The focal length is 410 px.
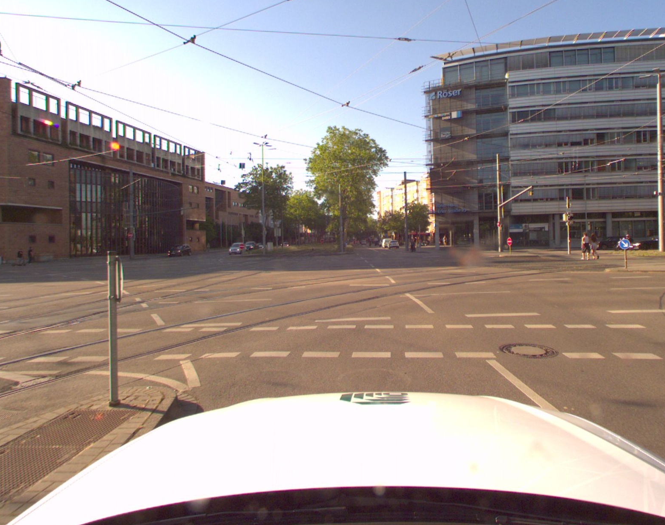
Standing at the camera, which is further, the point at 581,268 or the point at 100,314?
the point at 581,268

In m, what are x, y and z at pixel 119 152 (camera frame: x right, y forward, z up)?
(-34.45, 70.46, 17.95)

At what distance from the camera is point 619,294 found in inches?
402

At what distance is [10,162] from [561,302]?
57.6 meters

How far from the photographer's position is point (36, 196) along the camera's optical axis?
51.6 metres

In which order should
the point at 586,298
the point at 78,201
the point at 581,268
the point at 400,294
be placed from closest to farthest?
the point at 586,298 → the point at 400,294 → the point at 581,268 → the point at 78,201

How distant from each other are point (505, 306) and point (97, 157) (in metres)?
64.1

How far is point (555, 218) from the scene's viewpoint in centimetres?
4834

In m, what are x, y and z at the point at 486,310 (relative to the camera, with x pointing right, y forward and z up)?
(3.32, 8.64, -1.00)

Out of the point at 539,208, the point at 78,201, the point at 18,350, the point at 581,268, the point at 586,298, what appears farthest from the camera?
the point at 78,201

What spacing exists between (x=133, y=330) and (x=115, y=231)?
192 feet

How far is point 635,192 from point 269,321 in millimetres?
53177

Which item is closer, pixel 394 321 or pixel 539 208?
pixel 394 321

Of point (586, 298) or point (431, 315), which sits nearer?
point (431, 315)

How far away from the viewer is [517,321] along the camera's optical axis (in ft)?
24.5

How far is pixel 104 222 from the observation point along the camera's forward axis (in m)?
59.3

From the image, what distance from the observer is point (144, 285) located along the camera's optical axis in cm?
1725

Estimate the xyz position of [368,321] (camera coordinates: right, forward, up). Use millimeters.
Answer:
(743, 8052, -1102)

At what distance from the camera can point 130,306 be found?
38.1 ft

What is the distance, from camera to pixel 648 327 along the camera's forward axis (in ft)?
21.9

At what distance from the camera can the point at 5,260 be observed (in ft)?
159

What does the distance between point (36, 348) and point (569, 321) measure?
8918 millimetres

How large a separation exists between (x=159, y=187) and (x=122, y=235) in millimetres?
10481
